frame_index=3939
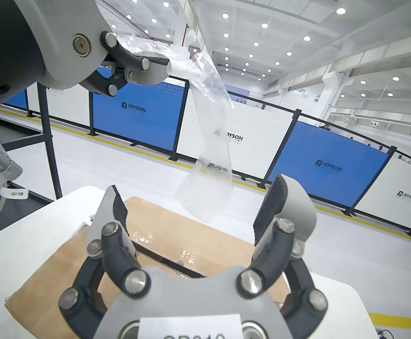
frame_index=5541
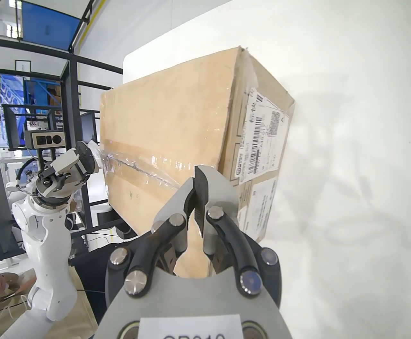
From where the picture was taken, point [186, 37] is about 0.3m away.
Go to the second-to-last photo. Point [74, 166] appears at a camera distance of 1.7m.
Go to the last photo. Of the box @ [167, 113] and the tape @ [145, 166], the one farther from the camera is the tape.
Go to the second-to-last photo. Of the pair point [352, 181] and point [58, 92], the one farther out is point [58, 92].
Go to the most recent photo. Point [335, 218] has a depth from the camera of 0.2m.
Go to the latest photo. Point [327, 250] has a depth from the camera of 0.2m.
